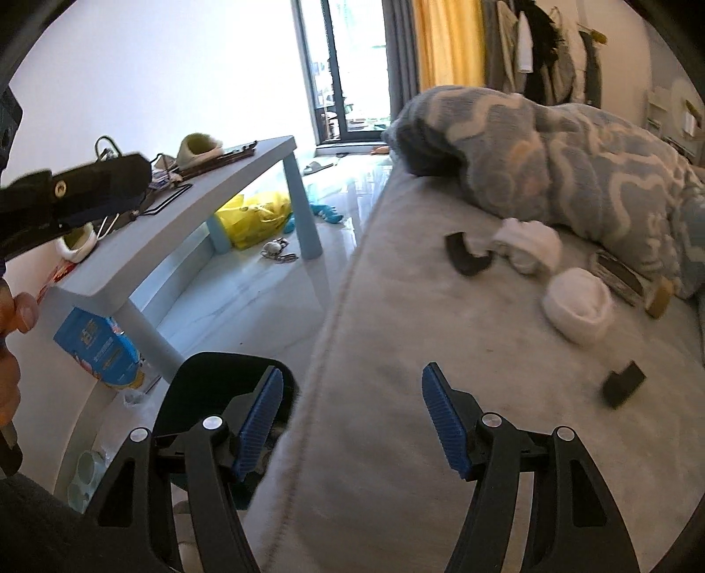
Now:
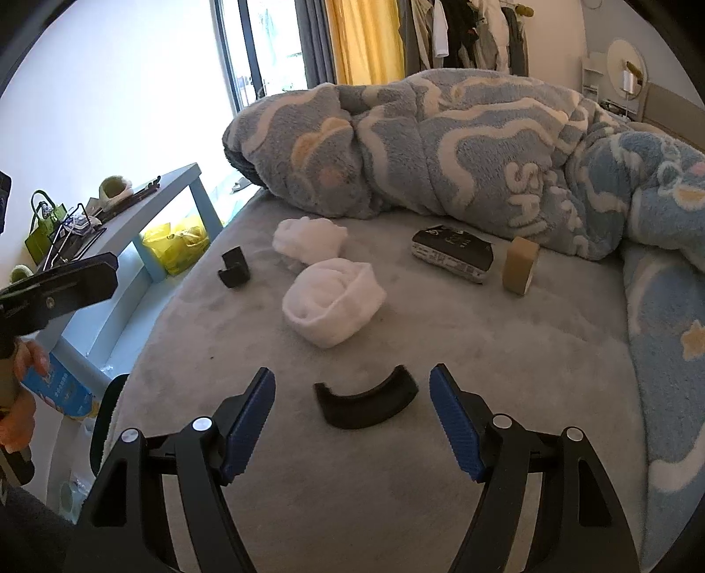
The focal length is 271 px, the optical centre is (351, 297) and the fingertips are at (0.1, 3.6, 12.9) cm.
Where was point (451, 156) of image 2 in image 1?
[618, 197]
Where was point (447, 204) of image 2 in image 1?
[606, 234]
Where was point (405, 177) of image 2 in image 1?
[586, 204]
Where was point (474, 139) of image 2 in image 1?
[630, 186]
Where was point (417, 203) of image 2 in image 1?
[583, 227]
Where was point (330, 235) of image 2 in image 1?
[555, 242]
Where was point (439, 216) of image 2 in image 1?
[593, 242]
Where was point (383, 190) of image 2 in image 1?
[561, 209]
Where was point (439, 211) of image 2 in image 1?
[596, 238]
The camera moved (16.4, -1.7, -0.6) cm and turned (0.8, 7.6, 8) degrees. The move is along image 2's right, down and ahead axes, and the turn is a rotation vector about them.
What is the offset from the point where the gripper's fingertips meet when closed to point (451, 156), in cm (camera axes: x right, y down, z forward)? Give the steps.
Same point in image 1: (618, 197)
Lens distortion: too large to triangulate
Estimated depth ≈ 22.1 cm
Right of the camera ≈ 9.5 cm
Down from the camera ≈ -13.4 cm
Offset = (right, down, depth) - fingertips = (9.5, -13.4, 22.1) - (0.1, 3.6, 12.9) = (9.4, -17.0, 9.2) cm
Would closing now pinch that exact spot? no
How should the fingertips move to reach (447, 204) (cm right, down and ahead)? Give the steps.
Same point in image 1: (606, 234)
Lens distortion: too large to triangulate
Estimated depth ≈ 24.8 cm
Right of the camera ≈ 9.5 cm
Down from the camera ≈ -9.3 cm
Offset = (right, down, depth) - fingertips = (9.5, -9.3, 24.8) - (0.1, 3.6, 12.9) = (9.4, -12.9, 11.9) cm
Would closing now pinch that exact spot? no
